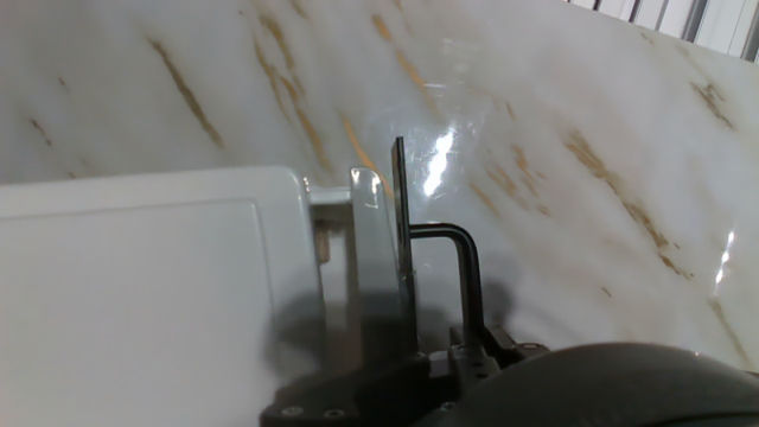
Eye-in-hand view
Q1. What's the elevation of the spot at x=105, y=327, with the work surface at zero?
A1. 20.2 centimetres

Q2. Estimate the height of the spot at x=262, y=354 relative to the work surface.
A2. 20.0 centimetres

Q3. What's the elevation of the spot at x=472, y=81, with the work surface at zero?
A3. 0.0 centimetres

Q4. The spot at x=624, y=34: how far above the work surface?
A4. 0.0 centimetres

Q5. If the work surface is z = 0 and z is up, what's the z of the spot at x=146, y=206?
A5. 20.2 centimetres

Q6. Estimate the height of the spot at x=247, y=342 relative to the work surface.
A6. 20.1 centimetres

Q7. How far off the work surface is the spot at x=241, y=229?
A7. 20.0 centimetres

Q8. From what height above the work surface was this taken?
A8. 37.0 centimetres

